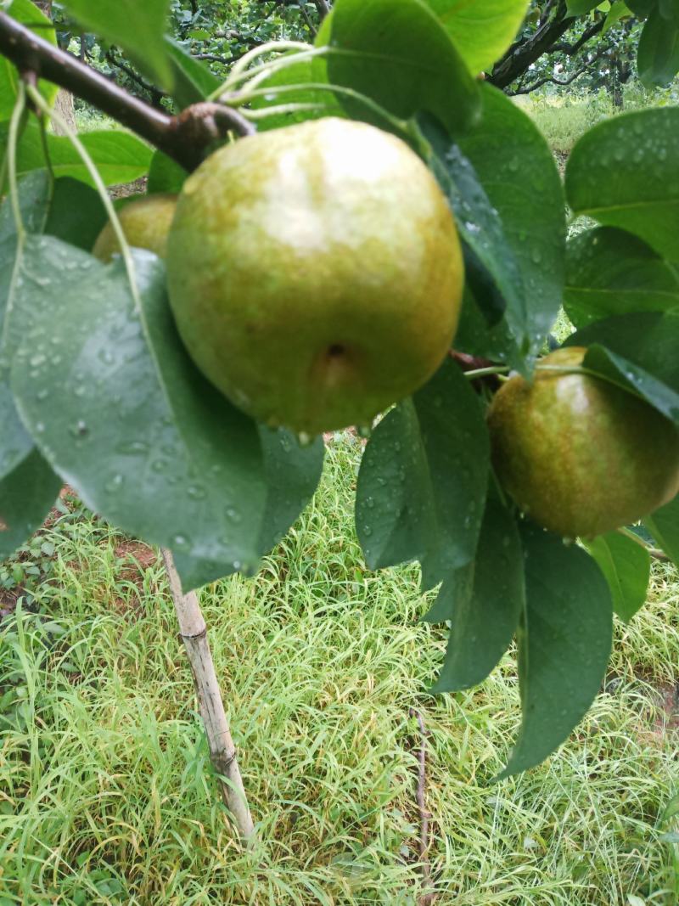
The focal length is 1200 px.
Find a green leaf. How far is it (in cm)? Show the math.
Location: (134, 408)
Edges: (28, 240), (243, 569)
Size in pixels = sqrt((243 - 28)^2 + (569 - 240)^2) = 393 px
Physical size ≈ 10.9 cm
Depth = focal length * physical size / size in pixels = 1200 * 10.9 / 393 = 33.3 cm
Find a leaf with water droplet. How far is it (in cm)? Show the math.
Location: (558, 644)
Edges: (538, 764), (569, 548)
Size in pixels = sqrt((569 - 538)^2 + (764 - 548)^2) = 218 px
Physical size ≈ 7.8 cm
Depth = focal length * physical size / size in pixels = 1200 * 7.8 / 218 = 42.9 cm
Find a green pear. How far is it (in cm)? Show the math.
Location: (314, 272)
Edges: (298, 126), (333, 428)
Size in pixels = sqrt((333 - 298)^2 + (428 - 126)^2) = 304 px
Physical size ≈ 8.3 cm
Depth = focal length * physical size / size in pixels = 1200 * 8.3 / 304 = 32.8 cm
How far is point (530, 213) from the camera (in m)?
0.37
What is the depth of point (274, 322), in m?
0.32
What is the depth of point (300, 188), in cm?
32.7
